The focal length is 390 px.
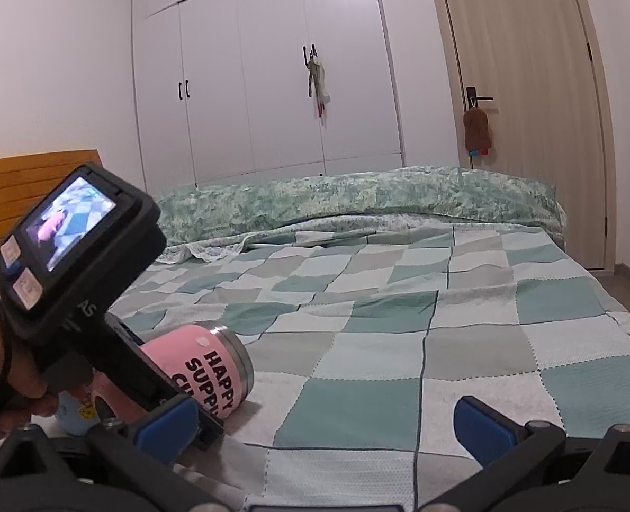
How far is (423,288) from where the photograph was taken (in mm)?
539

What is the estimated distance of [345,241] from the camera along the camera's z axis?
36.69 inches

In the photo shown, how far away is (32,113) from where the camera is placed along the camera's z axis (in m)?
1.67

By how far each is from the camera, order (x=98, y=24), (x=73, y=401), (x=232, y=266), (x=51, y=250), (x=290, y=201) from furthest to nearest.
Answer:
(x=98, y=24) → (x=290, y=201) → (x=232, y=266) → (x=73, y=401) → (x=51, y=250)

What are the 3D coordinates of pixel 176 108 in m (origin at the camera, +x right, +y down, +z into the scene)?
(-0.937, -1.019, 2.438)

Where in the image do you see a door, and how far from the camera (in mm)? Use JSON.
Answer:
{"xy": [516, 98], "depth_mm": 1835}

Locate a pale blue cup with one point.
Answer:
(77,408)

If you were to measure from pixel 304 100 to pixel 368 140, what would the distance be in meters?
0.45

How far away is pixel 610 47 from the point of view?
1494mm

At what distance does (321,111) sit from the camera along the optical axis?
2.17 meters

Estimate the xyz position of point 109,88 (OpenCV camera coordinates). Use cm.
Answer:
(-139.6, -119.2, 227.2)

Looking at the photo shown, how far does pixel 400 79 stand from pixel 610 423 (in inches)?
84.31

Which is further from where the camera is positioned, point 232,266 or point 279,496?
point 232,266

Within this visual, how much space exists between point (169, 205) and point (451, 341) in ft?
4.06

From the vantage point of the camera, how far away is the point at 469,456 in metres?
0.20

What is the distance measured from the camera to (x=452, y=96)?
1942 millimetres

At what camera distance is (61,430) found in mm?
287

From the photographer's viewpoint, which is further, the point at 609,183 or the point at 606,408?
the point at 609,183

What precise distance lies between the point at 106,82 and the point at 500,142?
8.170ft
